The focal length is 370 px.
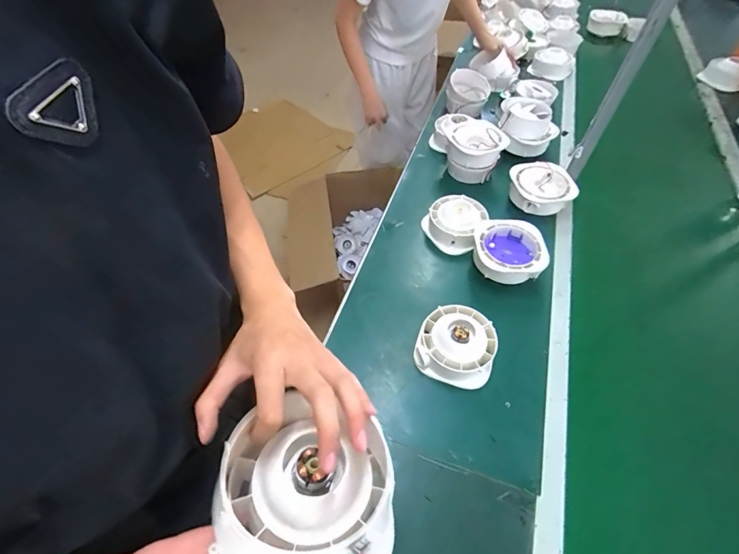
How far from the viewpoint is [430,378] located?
2.149 feet

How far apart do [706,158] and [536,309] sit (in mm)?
746

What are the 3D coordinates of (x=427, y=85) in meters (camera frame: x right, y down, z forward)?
(0.225, -0.739, 1.416)

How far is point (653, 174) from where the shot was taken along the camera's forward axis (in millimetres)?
1078

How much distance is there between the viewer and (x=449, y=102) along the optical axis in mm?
1152

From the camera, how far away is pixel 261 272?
14.69 inches

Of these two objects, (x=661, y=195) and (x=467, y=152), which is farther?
(x=661, y=195)

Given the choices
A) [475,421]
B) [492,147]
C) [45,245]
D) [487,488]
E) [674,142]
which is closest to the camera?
[45,245]

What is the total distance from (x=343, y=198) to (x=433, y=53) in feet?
2.206

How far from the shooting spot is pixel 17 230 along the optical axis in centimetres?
17.5

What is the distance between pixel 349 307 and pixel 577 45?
4.588ft

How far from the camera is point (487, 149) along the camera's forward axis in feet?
2.990

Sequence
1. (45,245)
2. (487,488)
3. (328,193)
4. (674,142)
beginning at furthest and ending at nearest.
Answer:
(328,193)
(674,142)
(487,488)
(45,245)

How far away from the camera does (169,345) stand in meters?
0.257

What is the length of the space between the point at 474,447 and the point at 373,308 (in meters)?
0.307

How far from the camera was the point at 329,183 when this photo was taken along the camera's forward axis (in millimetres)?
1671

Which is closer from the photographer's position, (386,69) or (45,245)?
(45,245)

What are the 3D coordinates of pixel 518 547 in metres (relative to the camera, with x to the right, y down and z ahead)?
(0.204, 0.368, 0.501)

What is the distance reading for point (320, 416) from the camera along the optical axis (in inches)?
10.08

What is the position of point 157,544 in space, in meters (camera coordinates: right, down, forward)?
(-0.162, 0.204, 0.280)

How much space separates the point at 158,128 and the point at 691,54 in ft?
5.731

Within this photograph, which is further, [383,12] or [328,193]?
[328,193]

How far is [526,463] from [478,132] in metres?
0.775
